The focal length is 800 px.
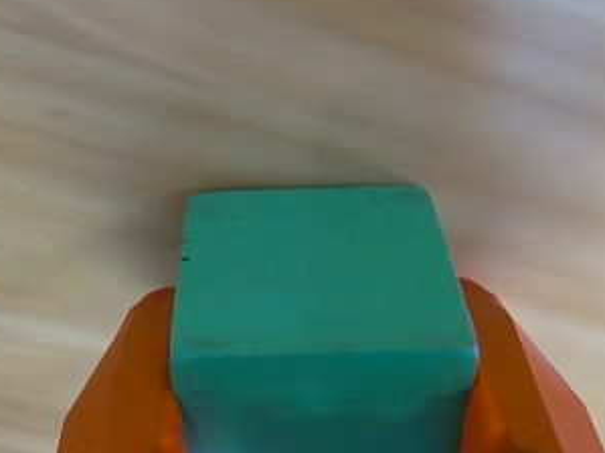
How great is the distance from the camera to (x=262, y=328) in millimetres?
107

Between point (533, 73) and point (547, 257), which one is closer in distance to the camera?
point (533, 73)

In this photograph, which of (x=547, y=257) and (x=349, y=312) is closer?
(x=349, y=312)

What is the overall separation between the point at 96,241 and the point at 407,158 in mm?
58

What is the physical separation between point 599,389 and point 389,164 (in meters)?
0.07

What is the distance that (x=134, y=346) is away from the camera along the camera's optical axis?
0.12 m

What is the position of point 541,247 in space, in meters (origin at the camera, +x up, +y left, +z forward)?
(-0.004, -0.042, 0.143)

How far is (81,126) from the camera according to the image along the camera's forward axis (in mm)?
130

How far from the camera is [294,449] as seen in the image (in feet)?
0.38

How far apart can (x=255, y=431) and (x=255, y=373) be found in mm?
12

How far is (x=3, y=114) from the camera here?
12.9cm

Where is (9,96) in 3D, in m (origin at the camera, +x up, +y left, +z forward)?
(0.021, 0.047, 0.127)

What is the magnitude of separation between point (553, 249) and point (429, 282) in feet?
0.13

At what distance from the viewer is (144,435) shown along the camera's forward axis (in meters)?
0.10

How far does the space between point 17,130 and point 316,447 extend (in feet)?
0.23

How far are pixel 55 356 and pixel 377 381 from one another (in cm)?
8.2

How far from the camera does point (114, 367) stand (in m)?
0.11

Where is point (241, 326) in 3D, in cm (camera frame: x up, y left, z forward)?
(-1.4, 0.8, 10.8)

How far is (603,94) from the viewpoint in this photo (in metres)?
0.13

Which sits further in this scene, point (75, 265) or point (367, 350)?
point (75, 265)

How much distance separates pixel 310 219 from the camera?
12.5 centimetres
